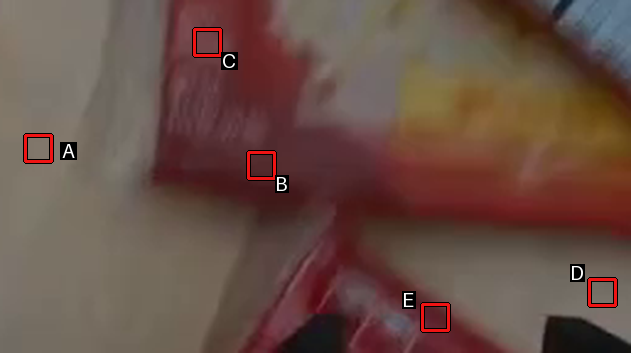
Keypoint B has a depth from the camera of 6.2in.
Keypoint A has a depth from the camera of 6.2in.
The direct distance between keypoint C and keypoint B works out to 1.1in.
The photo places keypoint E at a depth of 6.5in.
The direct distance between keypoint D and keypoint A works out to 4.9in.
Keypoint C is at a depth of 6.5in.
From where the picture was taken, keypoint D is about 6.9in away.
